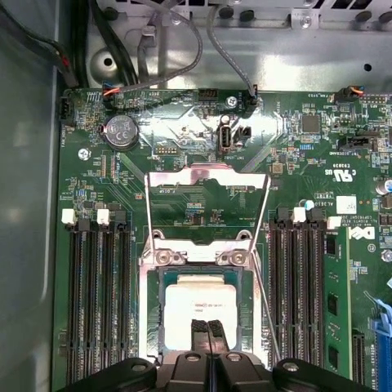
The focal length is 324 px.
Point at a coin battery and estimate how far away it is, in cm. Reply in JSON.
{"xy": [122, 130], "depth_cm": 20.3}
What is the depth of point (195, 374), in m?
0.097
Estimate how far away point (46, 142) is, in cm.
19.5
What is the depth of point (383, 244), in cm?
20.7
